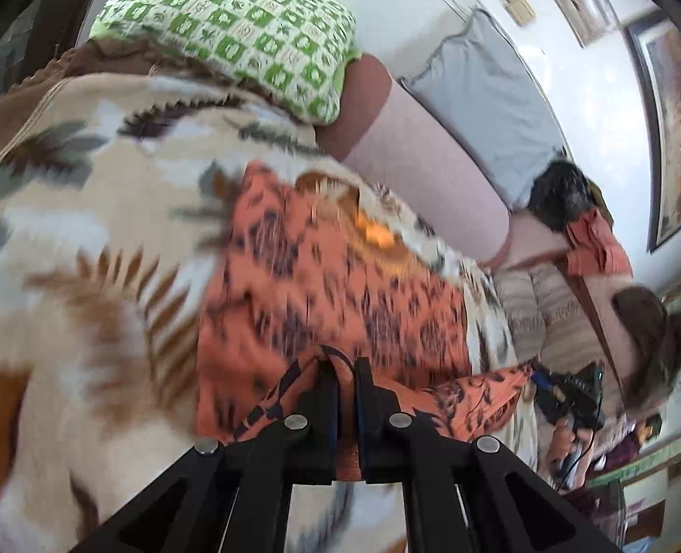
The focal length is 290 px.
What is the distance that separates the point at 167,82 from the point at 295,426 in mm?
428

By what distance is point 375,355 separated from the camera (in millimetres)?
326

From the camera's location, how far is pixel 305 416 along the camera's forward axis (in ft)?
0.270

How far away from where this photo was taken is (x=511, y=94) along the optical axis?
1.949 feet

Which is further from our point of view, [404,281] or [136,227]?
[404,281]

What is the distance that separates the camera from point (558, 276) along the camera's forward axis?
2.836 ft

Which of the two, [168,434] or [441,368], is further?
[441,368]

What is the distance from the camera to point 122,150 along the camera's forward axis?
226 millimetres

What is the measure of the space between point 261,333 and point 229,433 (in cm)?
9.8

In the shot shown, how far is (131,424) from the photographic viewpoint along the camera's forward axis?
13.1cm

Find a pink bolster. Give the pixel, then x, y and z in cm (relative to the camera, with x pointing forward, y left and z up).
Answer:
[418, 168], at (63.5, -18.6, 26.2)

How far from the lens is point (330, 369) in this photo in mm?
112

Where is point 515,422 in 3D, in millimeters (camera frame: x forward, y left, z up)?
(536, -434, -354)

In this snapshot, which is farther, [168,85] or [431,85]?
[431,85]

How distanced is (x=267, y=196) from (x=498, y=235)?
0.827m

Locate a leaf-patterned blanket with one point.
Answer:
(88,252)

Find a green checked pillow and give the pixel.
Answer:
(250, 33)

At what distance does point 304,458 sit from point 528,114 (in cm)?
100.2

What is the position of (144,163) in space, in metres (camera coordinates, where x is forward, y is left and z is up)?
(0.241, 0.215, 0.127)

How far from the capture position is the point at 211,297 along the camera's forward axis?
224 mm
